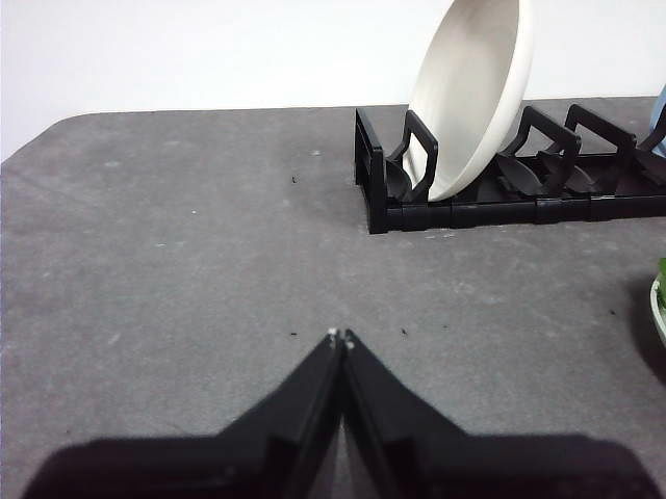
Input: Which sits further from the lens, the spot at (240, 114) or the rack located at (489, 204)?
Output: spot at (240, 114)
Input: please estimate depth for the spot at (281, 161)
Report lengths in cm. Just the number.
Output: 56.1
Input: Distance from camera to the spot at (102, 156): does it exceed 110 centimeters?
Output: no
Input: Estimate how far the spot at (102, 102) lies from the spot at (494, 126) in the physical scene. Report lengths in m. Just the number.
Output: 0.634
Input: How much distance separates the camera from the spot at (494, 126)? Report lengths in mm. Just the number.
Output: 340
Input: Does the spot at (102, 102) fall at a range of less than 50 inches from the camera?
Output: yes
